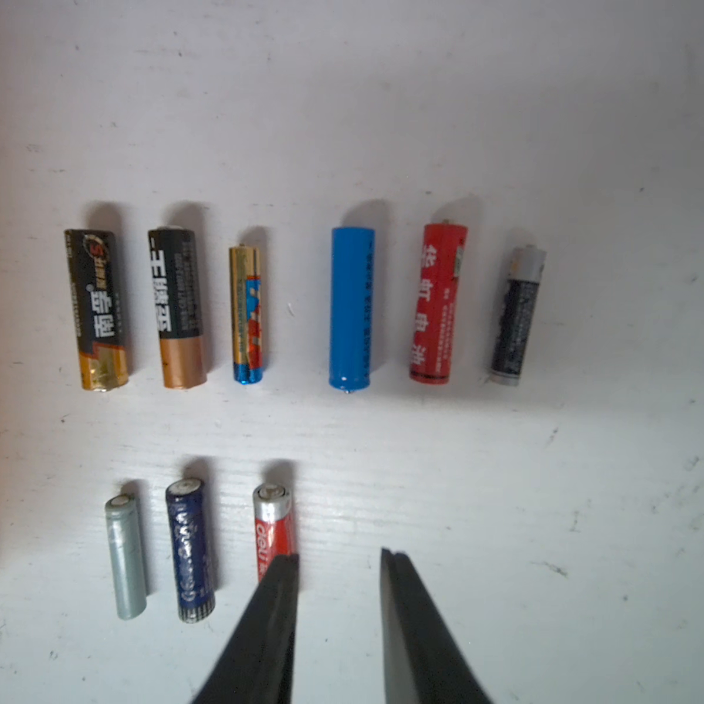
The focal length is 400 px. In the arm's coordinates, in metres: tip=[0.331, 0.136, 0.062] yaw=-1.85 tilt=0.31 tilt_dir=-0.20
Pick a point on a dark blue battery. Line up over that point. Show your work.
Dark blue battery: pixel (351, 272)
Going straight down, the gripper lands at: (338, 475)
Error right in the picture ≈ 0.004 m
Error up in the picture ≈ 0.068 m
Picture right, in the arm's axes = (cos(yaw), sin(yaw)) = (cos(-1.85), sin(-1.85)) = (-0.276, -0.961)
Picture up, in the arm's axes = (-sin(yaw), cos(yaw)) = (0.961, -0.276)
Move = error right · picture right + error up · picture up = 0.004 · (-0.276, -0.961) + 0.068 · (0.961, -0.276) = (0.064, -0.023) m
Goal = tip + move = (0.331, 0.136) + (0.064, -0.023) = (0.395, 0.113) m
Distance to move = √(0.064² + (-0.023)²) = 0.068 m
Lined up to begin with (within 0.02 m)? 0.068 ≥ 0.02, so no
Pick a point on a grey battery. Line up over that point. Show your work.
Grey battery: pixel (124, 529)
Going straight down, the gripper lands at: (338, 475)
Error right in the picture ≈ -0.076 m
Error up in the picture ≈ -0.017 m
Picture right, in the arm's axes = (cos(yaw), sin(yaw)) = (cos(-1.85), sin(-1.85)) = (-0.276, -0.961)
Picture up, in the arm's axes = (-sin(yaw), cos(yaw)) = (0.961, -0.276)
Move = error right · picture right + error up · picture up = -0.076 · (-0.276, -0.961) + (-0.017) · (0.961, -0.276) = (0.005, 0.078) m
Goal = tip + move = (0.331, 0.136) + (0.005, 0.078) = (0.336, 0.214) m
Distance to move = √(0.005² + 0.078²) = 0.078 m
Lined up to begin with (within 0.02 m)? 0.078 ≥ 0.02, so no
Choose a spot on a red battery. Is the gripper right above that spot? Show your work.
Red battery: pixel (445, 238)
Going straight down, the gripper lands at: (338, 475)
Error right in the picture ≈ 0.032 m
Error up in the picture ≈ 0.078 m
Picture right, in the arm's axes = (cos(yaw), sin(yaw)) = (cos(-1.85), sin(-1.85)) = (-0.276, -0.961)
Picture up, in the arm's axes = (-sin(yaw), cos(yaw)) = (0.961, -0.276)
Move = error right · picture right + error up · picture up = 0.032 · (-0.276, -0.961) + 0.078 · (0.961, -0.276) = (0.066, -0.052) m
Goal = tip + move = (0.331, 0.136) + (0.066, -0.052) = (0.397, 0.084) m
Distance to move = √(0.066² + (-0.052)²) = 0.084 m
Lined up (within 0.02 m)? 0.084 ≥ 0.02, so no
